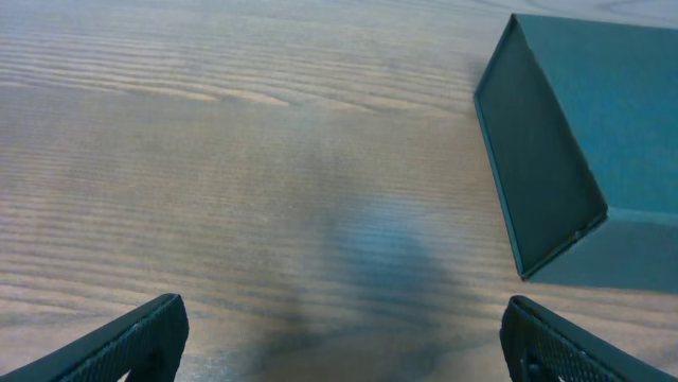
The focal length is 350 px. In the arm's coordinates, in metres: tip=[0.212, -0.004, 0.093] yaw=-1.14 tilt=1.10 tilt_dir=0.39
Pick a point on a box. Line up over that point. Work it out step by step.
Box: at (577, 90)
Where the gripper would land: (321, 375)
Offset right in the image ~ 0.144 m
Offset up in the image ~ 0.144 m
Image right, in the arm's axes = (cos(yaw), sin(yaw)) = (cos(-1.14), sin(-1.14)) = (0.418, -0.909)
Image up, in the arm's axes = (-sin(yaw), cos(yaw)) = (0.909, 0.418)
Move = offset right * image right + offset up * image up = 0.144 * (0.418, -0.909) + 0.144 * (0.909, 0.418) = (0.191, -0.071) m
New position = tip + move = (0.212, -0.004) + (0.191, -0.071) = (0.403, -0.075) m
Length of the move = sqrt(0.191**2 + (-0.071)**2) = 0.204 m
Already lined up (within 0.02 m)? 0.204 >= 0.02, so no
